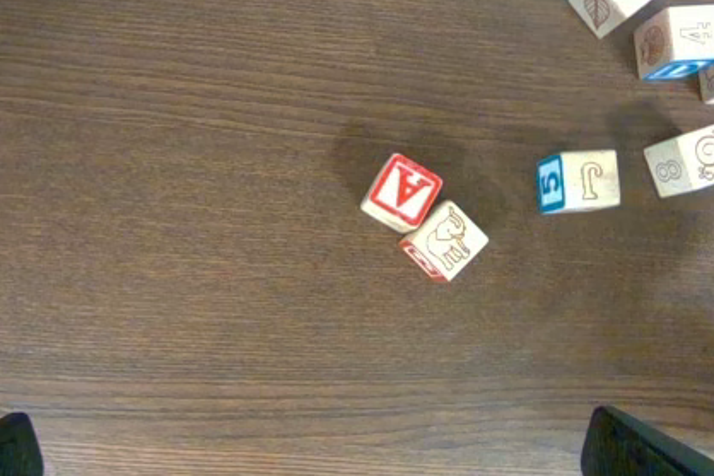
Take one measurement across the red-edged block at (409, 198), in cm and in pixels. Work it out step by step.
True span ≈ 3.2 cm
Edges: (375, 178), (428, 210)
Span in pixels = sqrt((428 - 375)^2 + (210 - 178)^2) = 62 px
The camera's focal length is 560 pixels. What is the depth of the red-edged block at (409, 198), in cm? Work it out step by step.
Distance from the camera = focal length * true span / span in pixels = 560 * 3.2 / 62 = 28.9 cm
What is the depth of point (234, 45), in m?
0.319
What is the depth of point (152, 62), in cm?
31.5
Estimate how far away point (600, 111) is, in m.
0.328
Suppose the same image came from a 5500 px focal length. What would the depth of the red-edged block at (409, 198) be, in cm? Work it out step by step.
Distance from the camera = focal length * true span / span in pixels = 5500 * 3.2 / 62 = 283.9 cm
